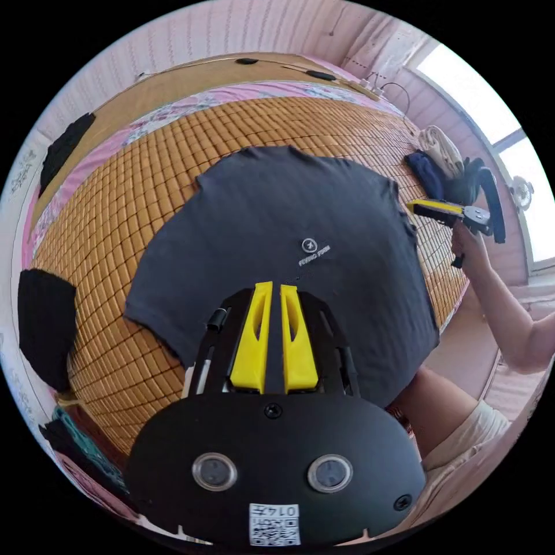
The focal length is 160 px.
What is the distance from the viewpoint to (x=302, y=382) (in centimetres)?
6.0

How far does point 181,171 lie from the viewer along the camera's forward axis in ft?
0.84

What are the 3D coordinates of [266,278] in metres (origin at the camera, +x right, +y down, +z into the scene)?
(-0.023, -0.007, 0.264)

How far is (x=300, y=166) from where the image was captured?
29.5 cm

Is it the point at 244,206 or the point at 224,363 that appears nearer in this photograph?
the point at 224,363

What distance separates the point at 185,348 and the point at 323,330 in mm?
243

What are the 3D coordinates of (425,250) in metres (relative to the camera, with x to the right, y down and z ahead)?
(0.414, -0.093, 0.349)

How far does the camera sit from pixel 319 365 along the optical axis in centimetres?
6.6

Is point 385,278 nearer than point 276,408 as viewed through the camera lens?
No

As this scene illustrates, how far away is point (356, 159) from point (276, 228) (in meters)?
0.32

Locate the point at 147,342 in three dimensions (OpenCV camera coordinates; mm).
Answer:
(-235, 105, 218)

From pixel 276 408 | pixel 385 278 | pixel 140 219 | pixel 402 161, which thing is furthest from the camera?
pixel 402 161

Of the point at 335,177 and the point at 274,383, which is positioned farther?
the point at 335,177

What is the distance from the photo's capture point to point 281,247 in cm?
27.5

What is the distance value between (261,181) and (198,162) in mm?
150

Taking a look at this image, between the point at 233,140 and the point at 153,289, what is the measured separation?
1.169 feet

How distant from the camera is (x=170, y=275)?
23.5 centimetres

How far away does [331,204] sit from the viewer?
0.30 meters

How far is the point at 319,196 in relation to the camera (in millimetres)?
299

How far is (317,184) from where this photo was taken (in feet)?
0.98

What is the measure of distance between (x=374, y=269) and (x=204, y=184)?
1.223 ft

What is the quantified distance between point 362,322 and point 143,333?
1.329 ft

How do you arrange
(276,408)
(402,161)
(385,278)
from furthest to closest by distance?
(402,161) > (385,278) > (276,408)
